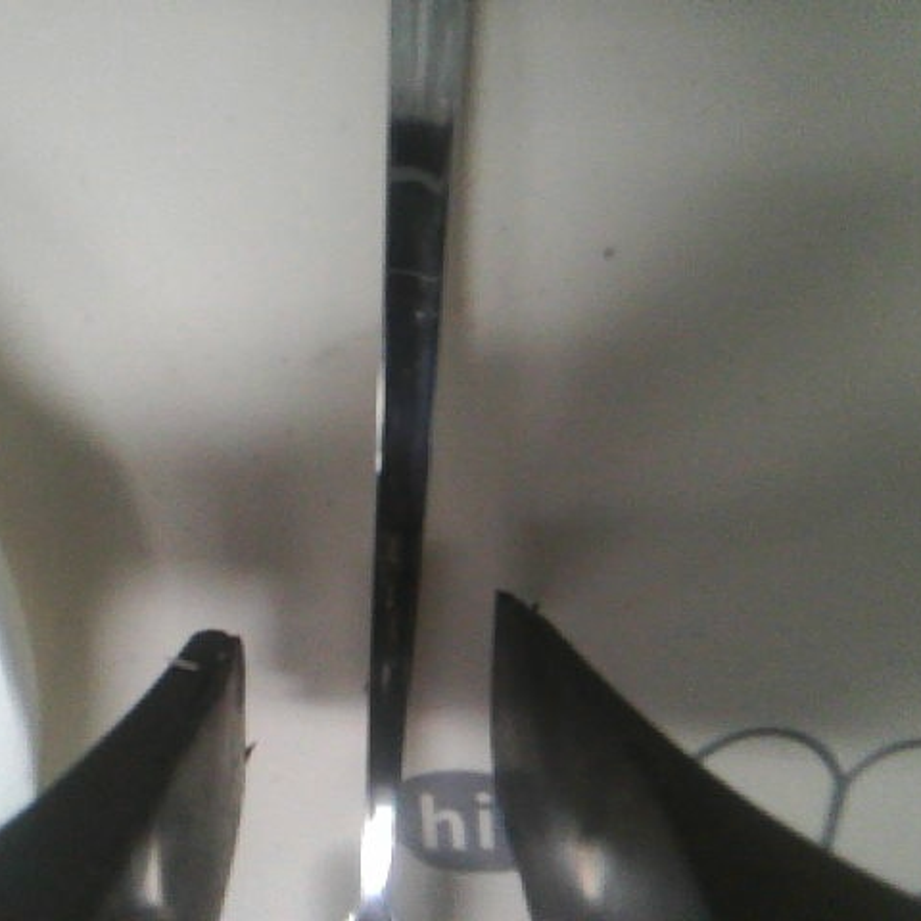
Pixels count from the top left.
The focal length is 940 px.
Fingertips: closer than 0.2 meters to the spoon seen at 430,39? yes
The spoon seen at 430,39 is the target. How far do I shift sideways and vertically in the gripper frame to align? 0.006 meters right; 0.076 meters up
